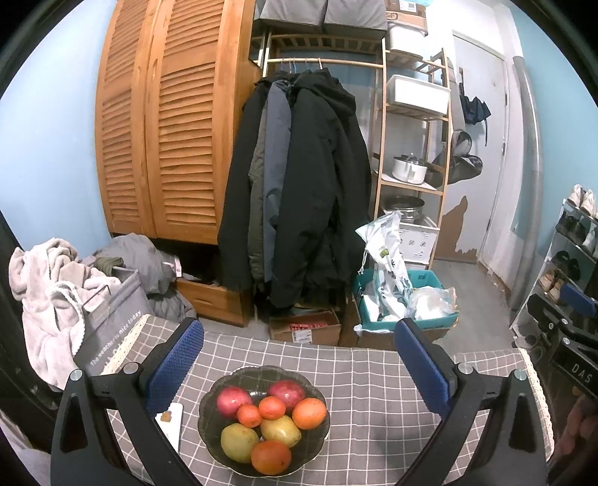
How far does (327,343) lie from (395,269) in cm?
38.9

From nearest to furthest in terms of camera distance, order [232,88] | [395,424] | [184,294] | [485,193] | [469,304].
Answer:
1. [395,424]
2. [232,88]
3. [184,294]
4. [469,304]
5. [485,193]

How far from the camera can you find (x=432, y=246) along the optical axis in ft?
2.729

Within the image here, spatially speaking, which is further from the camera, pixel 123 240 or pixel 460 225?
pixel 460 225

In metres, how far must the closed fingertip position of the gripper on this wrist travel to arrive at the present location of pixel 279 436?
0.318

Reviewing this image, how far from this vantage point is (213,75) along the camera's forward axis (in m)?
0.534

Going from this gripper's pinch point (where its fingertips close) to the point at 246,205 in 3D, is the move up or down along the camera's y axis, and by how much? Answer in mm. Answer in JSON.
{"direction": "up", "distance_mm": 173}

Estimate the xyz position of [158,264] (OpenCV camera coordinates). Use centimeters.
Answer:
(-53.5, 4.6, 76.2)

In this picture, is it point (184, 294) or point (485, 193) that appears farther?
point (485, 193)

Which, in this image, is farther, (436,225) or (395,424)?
(436,225)

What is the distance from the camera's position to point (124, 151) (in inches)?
26.83

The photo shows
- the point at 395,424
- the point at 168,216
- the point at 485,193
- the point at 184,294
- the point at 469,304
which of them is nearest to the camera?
the point at 395,424

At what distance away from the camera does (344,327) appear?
862 mm

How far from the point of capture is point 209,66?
0.518 m

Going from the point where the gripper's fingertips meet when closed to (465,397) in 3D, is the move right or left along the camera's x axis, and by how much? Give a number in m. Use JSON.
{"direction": "right", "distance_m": 0.054}

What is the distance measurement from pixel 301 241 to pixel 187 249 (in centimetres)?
70.9

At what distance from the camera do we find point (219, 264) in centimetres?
110.9

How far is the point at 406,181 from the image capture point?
0.814 meters

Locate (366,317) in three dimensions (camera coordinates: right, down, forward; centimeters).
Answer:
(20.9, 20.0, 65.7)

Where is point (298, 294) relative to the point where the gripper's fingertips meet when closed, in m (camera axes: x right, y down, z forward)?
(0.001, 0.102, 0.603)

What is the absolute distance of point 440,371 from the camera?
6.3 centimetres

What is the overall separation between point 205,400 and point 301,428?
0.184 m

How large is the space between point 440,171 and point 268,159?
2.326 feet

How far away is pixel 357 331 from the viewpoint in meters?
0.654

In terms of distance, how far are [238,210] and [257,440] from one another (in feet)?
1.966

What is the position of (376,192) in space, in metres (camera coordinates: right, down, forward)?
(0.299, -0.226, 0.810)

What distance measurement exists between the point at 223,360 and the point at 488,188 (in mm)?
2104
